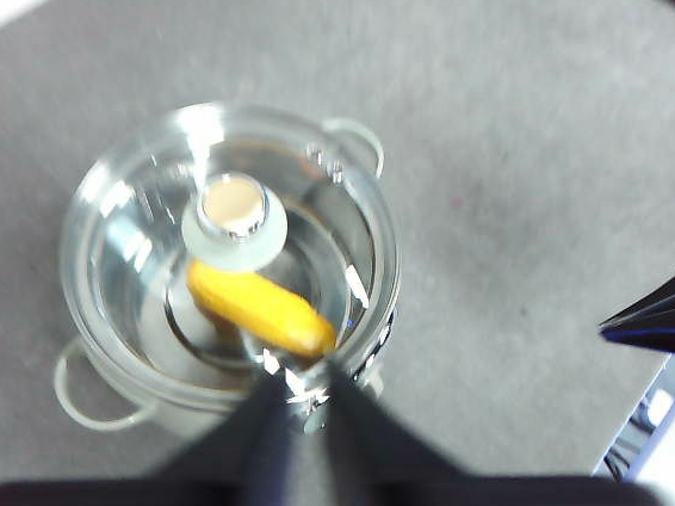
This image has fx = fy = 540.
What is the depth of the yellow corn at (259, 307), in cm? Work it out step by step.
Real span ≈ 4.3 cm
Endpoints: (248, 330), (273, 283)
Span in the image = √((273 − 248)² + (330 − 283)²) = 53 px
Depth = focal length × real span ÷ span in the image = 540 × 4.3 ÷ 53 = 43.8 cm
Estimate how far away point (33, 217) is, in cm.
55.2
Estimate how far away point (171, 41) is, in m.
0.658
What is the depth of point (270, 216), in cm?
35.4
